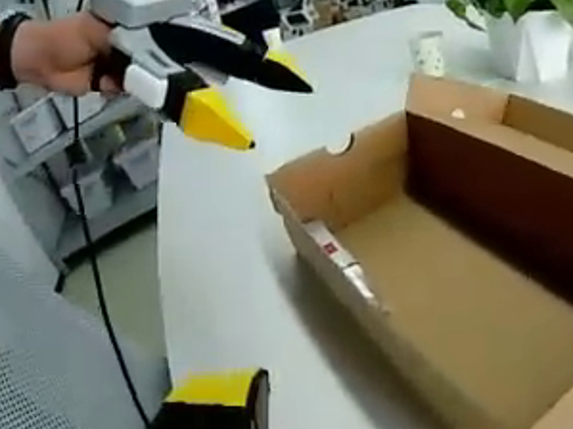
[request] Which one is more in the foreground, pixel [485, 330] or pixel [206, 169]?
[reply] Pixel [485, 330].
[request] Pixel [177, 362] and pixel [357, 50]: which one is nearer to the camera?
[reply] Pixel [177, 362].
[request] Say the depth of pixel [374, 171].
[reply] 38.4 centimeters.
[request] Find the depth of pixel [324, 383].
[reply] 26.5 centimeters.
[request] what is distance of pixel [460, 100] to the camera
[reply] 39.7 centimeters.
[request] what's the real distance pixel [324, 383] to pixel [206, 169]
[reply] 45.7 centimeters.
